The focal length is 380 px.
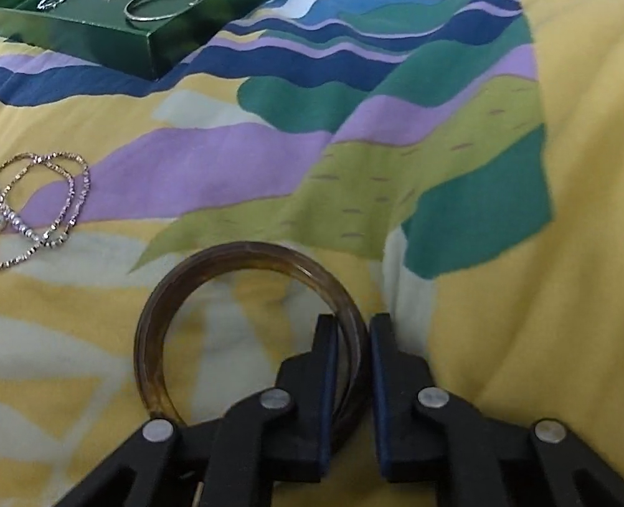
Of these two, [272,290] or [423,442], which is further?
[272,290]

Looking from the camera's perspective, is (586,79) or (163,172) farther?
(163,172)

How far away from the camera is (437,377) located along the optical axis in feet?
0.30

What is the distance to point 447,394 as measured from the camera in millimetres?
78

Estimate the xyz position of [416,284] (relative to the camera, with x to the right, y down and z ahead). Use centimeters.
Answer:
(3.0, 0.9, 10.6)

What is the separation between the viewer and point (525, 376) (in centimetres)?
7.5

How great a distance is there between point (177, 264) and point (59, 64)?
0.717 feet

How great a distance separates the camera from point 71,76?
0.673 ft

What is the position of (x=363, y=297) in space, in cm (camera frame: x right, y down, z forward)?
(1.8, 1.6, 13.4)

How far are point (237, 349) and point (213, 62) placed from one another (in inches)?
6.44

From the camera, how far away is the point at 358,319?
0.377ft

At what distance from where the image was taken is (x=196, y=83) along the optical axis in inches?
7.40

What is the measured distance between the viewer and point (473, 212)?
101 mm

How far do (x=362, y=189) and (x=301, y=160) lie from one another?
0.123 ft

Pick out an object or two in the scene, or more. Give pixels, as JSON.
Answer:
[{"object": "dark brown bangle", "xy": [235, 254]}]

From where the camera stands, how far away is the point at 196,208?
0.15 metres

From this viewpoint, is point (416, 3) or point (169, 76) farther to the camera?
point (416, 3)

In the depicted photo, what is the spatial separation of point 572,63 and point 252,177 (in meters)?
0.14
